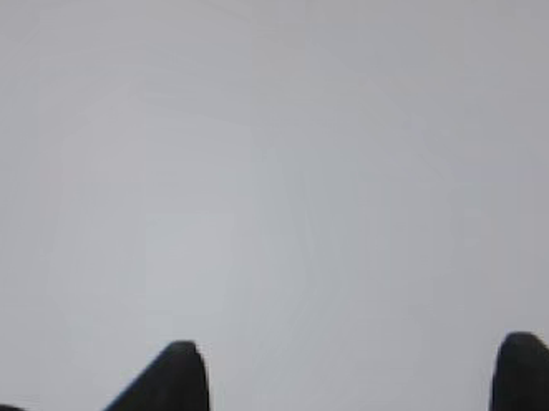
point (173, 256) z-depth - 13.8 inches
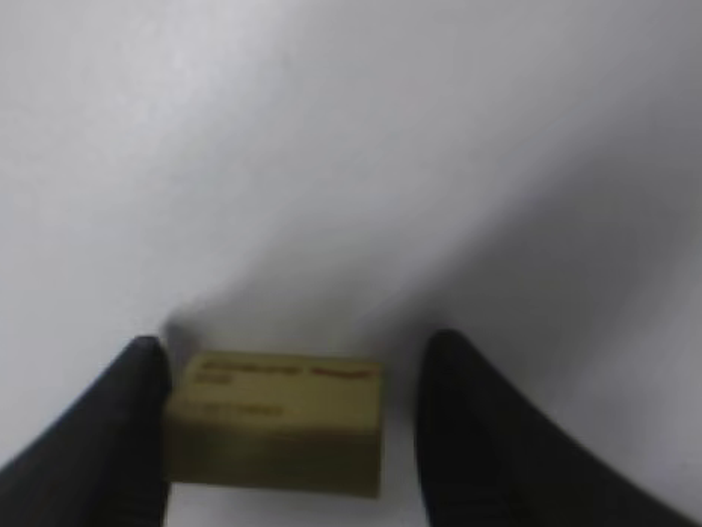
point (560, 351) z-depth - 4.5 inches
